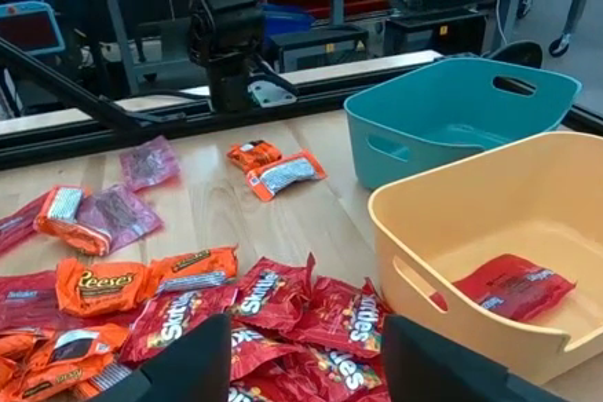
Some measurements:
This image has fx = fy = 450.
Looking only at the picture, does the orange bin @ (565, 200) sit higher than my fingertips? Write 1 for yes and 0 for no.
1
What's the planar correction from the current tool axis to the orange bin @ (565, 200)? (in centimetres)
22.9 to the right; 3.2 down
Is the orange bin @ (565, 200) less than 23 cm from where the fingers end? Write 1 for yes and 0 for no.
0
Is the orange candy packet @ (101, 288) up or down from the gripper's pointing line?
down
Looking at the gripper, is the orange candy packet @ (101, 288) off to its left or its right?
left
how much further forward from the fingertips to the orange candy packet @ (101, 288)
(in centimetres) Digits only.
21.5
